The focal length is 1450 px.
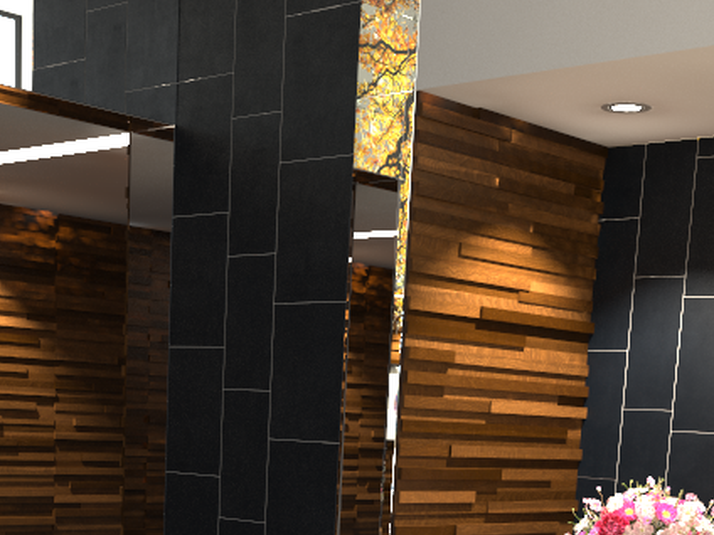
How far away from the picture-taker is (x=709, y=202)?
649 cm

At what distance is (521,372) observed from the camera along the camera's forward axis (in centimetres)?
642

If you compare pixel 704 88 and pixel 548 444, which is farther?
pixel 548 444

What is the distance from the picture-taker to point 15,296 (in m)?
9.65

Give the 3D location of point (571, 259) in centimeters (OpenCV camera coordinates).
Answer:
(94, -2, 670)

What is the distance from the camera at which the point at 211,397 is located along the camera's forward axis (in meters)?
6.54

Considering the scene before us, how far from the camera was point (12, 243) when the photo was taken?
9653 mm

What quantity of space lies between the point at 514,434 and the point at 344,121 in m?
1.45

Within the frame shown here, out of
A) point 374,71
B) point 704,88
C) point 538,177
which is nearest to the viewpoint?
point 704,88

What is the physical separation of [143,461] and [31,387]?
10.1 feet

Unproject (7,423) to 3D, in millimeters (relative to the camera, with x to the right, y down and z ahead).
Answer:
(-2262, 967, 9515)

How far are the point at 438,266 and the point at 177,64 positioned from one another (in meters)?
1.65

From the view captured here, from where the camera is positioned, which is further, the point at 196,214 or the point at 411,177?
the point at 196,214

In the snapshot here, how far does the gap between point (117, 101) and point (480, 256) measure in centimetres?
169

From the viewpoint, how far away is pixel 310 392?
6141 millimetres

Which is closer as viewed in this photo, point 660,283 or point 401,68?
point 401,68

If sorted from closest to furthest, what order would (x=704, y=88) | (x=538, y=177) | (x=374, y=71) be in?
(x=704, y=88)
(x=374, y=71)
(x=538, y=177)

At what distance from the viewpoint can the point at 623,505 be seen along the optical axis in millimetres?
5634

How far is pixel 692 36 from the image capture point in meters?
5.17

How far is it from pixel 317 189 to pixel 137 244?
3.71ft

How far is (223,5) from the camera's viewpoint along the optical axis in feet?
22.0

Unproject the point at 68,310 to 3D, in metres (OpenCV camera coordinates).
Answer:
(-1.91, 0.28, 9.96)

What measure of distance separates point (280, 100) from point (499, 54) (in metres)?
1.10
